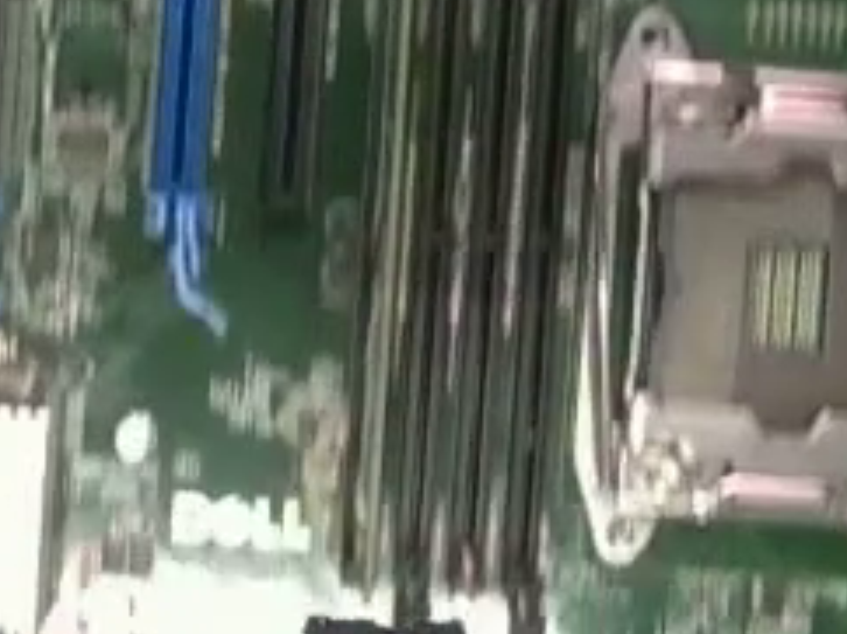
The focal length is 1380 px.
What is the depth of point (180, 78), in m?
0.257
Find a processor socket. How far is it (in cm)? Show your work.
Position in the image: (789, 334)
Opposite edges: (786, 519), (813, 72)
Apparent span = sqrt((813 - 786)^2 + (519 - 72)^2) = 448 px
Actual span ≈ 8.4 cm
Depth = focal length * actual span / apparent span = 1380 * 8.4 / 448 = 25.9 cm
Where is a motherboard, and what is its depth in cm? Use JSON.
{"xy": [502, 54], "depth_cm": 26.1}
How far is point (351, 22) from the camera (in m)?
0.263
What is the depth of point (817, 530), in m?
0.260
